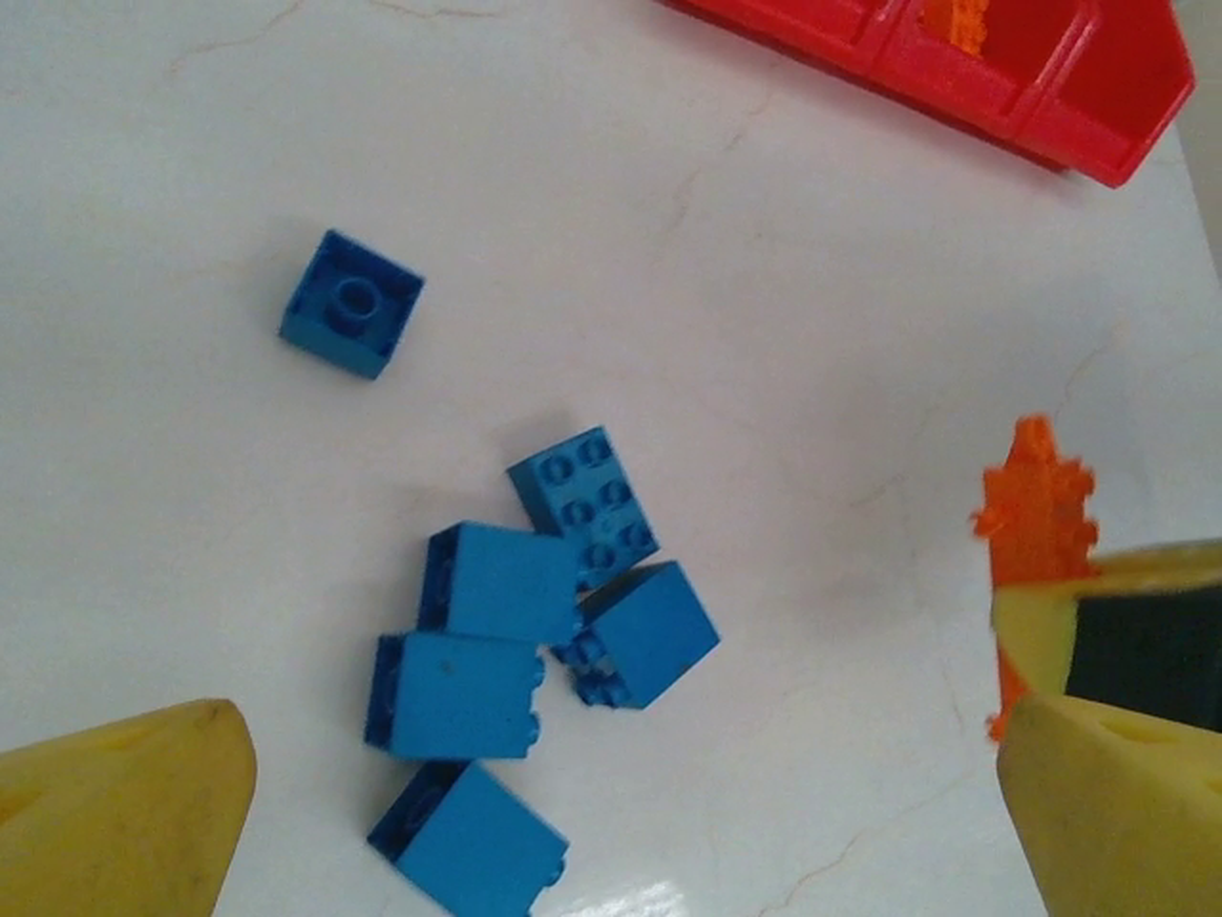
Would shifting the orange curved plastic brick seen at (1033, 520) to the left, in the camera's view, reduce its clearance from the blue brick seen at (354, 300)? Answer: yes
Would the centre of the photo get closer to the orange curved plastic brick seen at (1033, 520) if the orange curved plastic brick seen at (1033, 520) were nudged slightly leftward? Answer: yes
